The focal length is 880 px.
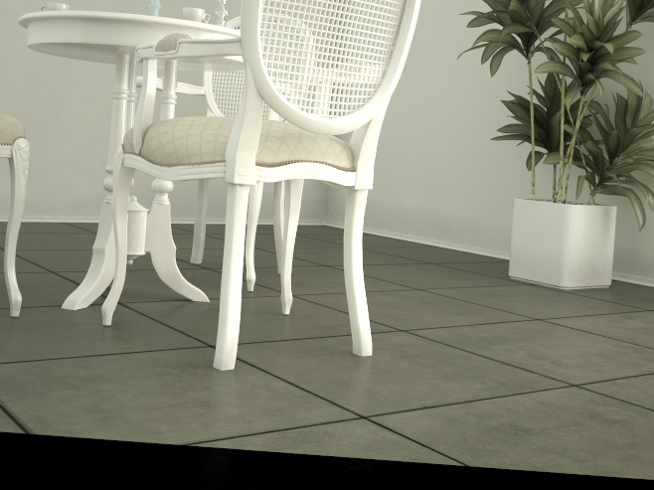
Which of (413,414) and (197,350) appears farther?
(197,350)

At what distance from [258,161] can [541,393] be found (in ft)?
2.67

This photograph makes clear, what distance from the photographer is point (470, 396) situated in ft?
6.26

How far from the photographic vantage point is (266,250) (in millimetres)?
4263

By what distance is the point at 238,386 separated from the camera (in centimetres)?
186

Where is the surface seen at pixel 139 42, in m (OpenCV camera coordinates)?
(-0.51, -0.55, 2.34)

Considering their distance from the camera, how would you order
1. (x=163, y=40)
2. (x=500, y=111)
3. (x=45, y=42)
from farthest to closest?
(x=500, y=111), (x=45, y=42), (x=163, y=40)

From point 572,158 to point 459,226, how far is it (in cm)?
130

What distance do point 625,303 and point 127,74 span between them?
2.05 metres

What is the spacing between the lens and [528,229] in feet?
12.4

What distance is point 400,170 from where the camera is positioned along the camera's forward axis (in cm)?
538

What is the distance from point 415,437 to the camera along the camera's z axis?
160cm

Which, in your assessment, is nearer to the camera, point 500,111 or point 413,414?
point 413,414

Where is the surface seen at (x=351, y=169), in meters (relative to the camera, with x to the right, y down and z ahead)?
(0.06, -0.19, 2.14)

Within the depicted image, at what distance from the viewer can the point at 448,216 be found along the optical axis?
5.03 m

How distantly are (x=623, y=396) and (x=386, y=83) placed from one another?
901 mm

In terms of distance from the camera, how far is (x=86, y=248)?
12.7ft

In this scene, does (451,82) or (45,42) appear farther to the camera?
(451,82)

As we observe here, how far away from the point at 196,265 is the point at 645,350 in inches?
70.8

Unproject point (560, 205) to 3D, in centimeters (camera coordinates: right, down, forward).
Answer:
(97, -17, 364)

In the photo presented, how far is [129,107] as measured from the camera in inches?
108

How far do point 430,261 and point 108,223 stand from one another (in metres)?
2.04

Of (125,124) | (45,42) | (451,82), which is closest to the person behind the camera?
(45,42)
